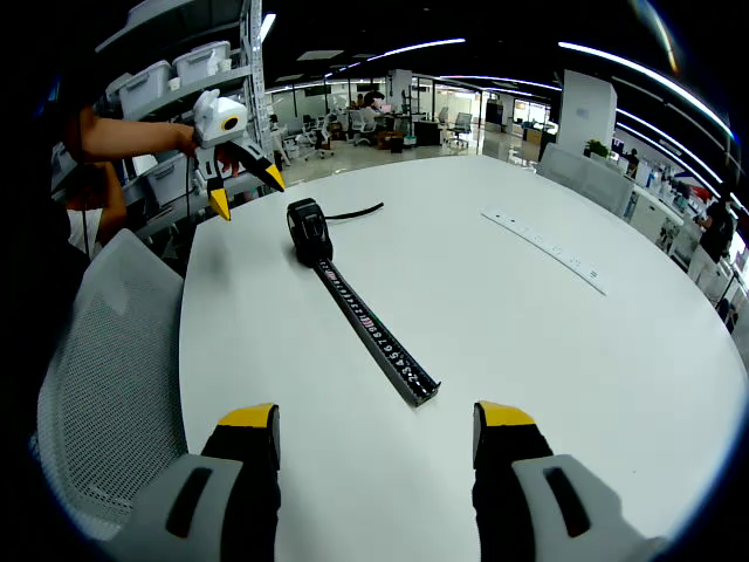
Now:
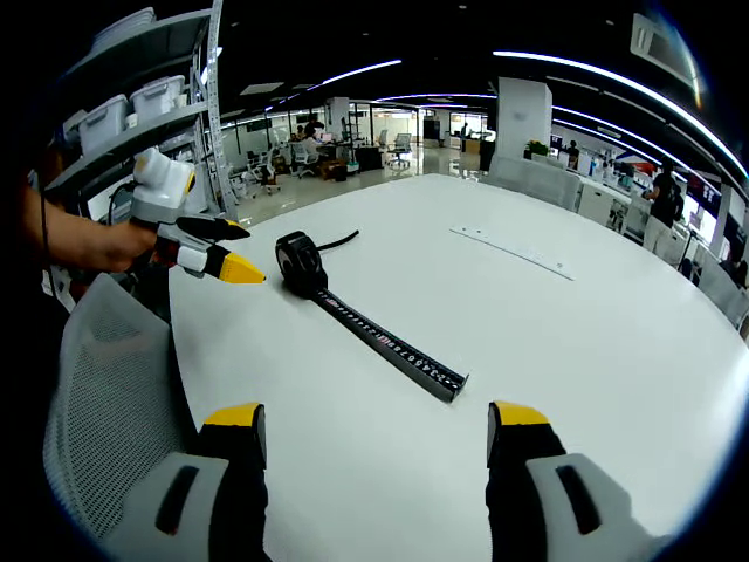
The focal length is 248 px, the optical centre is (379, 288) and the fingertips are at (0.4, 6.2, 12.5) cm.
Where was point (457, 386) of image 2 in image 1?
[426, 391]
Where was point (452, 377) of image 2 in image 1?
[423, 380]
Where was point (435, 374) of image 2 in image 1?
[408, 371]
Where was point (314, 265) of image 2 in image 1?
[317, 234]
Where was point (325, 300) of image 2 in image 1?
[325, 271]
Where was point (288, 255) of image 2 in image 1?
[294, 221]
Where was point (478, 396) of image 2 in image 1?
[449, 407]
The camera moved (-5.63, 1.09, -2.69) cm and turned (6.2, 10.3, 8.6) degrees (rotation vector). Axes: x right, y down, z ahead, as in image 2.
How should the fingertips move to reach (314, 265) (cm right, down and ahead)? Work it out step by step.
Same point in image 1: (317, 234)
Lens distortion: small
Corrected for the turn = (317, 234) rotated by (-6.2, -10.3, -8.6) degrees = (262, 273)
Shift in x = 262 - 314 = -52 px
Pixels from centre = 262 - 379 = -117 px
Depth = (focal length * move right - pixels from centre * move ahead) / shift = (248 * (-5.63) - (-117) * (-2.69)) / (-52) = (-1396.24 - 314.73) / (-52) = -1710.97 / (-52) = 32.9 cm
Right of the camera ≈ -8.8 cm
Down from the camera ≈ -3.2 cm
Offset = (right, down, depth) - fingertips = (-8.8, -3.2, 32.9) - (0.4, 6.2, 12.5) = (-9.2, -9.4, 20.4) cm
Is that point where the fingertips would close? no
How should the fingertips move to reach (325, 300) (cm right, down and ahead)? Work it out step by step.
Same point in image 1: (325, 271)
Lens distortion: small
Corrected for the turn = (325, 271) rotated by (-6.2, -10.3, -8.6) degrees = (276, 310)
Shift in x = 276 - 325 = -49 px
Pixels from centre = 276 - 379 = -103 px
Depth = (focal length * move right - pixels from centre * move ahead) / shift = (248 * (-5.63) - (-103) * (-2.69)) / (-49) = (-1396.24 - 277.07) / (-49) = -1673.31 / (-49) = 34.1 cm
Right of the camera = (x - centre x) * depth / focal length = (325 - 379) * 34.1 / 248 = -7.4 cm
Down from the camera = (y - centre y) * depth / focal length = (300 - 288) * 34.1 / 248 = 1.7 cm
Offset = (right, down, depth) - fingertips = (-7.4, 1.7, 34.1) - (0.4, 6.2, 12.5) = (-7.8, -4.5, 21.6) cm
Is that point where the fingertips would close? no
